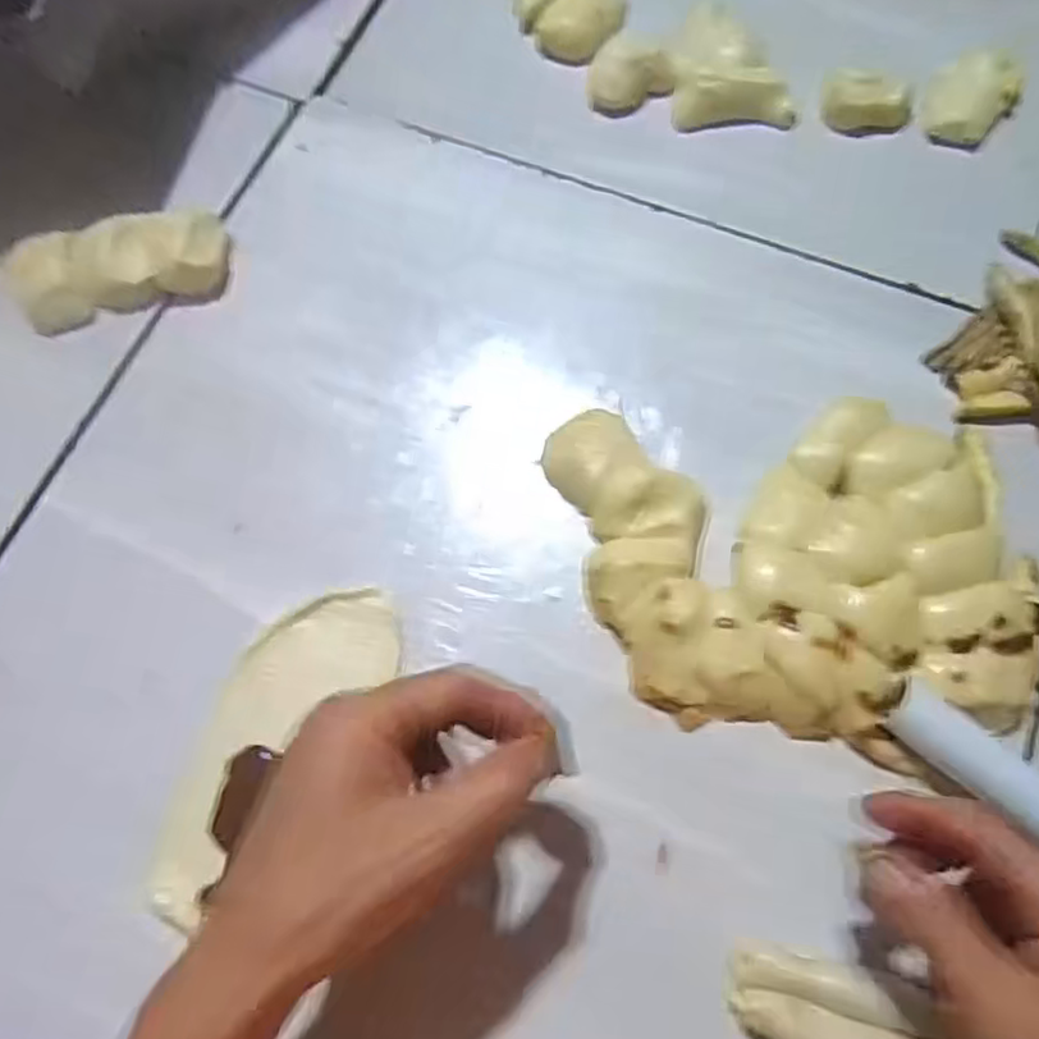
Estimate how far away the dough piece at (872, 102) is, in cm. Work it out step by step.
Edge pixels: (821, 102), (912, 102)
True size ≈ 5.4 cm
Apparent size = 912 - 821 = 91 px
Focal length ≈ 830 px
Distance from the camera = focal length × true size / apparent size = 830 × 5.4 / 91 = 49.3 cm
